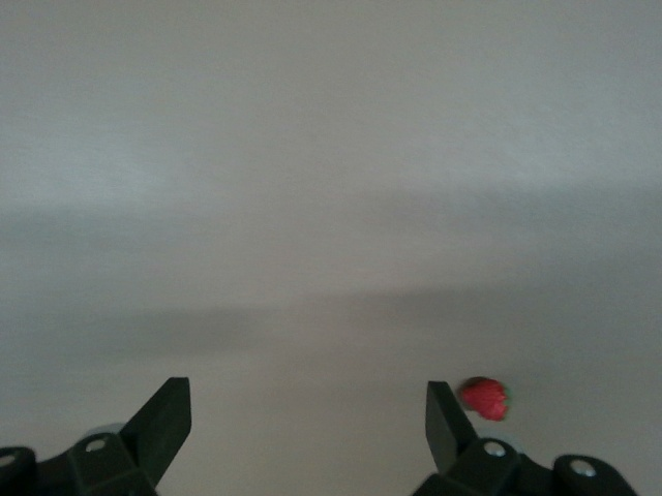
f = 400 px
What's the camera's distance to the spot at (202, 273), in centimeters? Just the number.
30.7
What's the camera's distance to the spot at (279, 28), in centimeters? Just the number.
28.2
What's the camera's distance to the spot at (19, 314), in centimeters? Just the number.
30.7
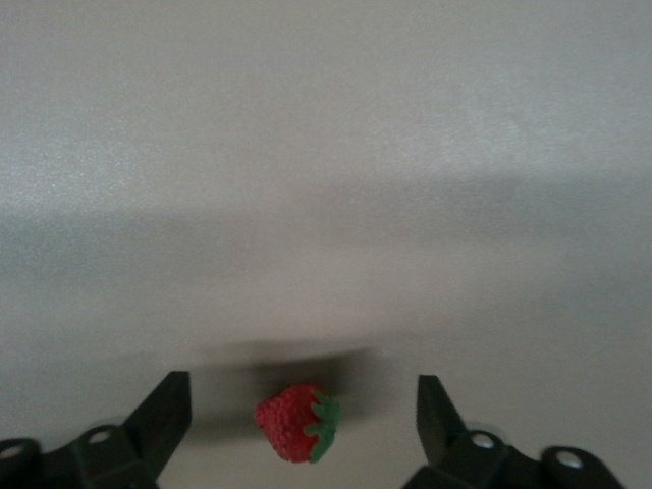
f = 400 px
What's the camera's distance to the spot at (361, 355), in centimeters? Just the number.
18.1
What's the camera's distance to the spot at (331, 276), in centimeters? Just the number.
17.4
What's the camera's distance to the spot at (372, 168), in centimeters? Just the number.
16.9
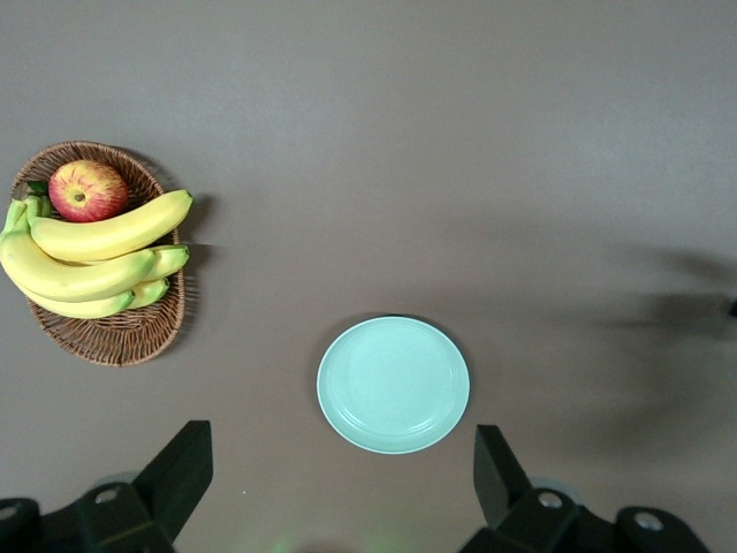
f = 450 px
What's the camera's distance to the spot at (46, 129), in centimeters? Just the number.
53.6
What's the camera's distance to the spot at (33, 204), in centimeters? Just the number.
50.3
What's the camera's distance to the spot at (688, 426), in centimeters? Just the number.
61.1
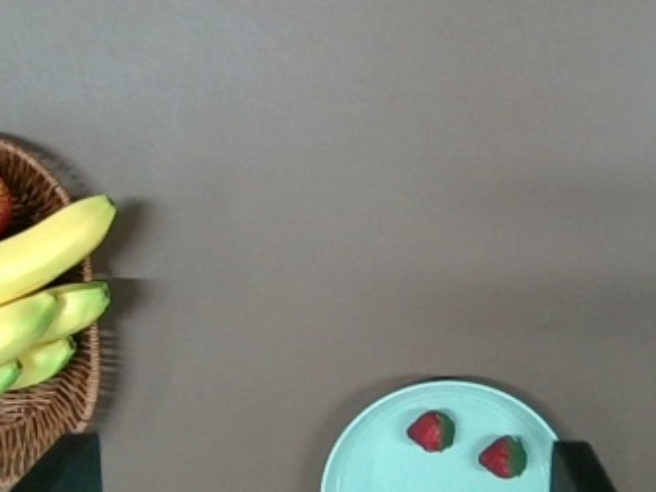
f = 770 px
What's the camera's distance to the spot at (426, 121), in centimeters? Just the number.
57.8
What's the camera's distance to the spot at (314, 487), in centimeters? Just the number.
63.6
What's the camera's distance to the spot at (432, 359), in centimeters? Just the number.
61.0
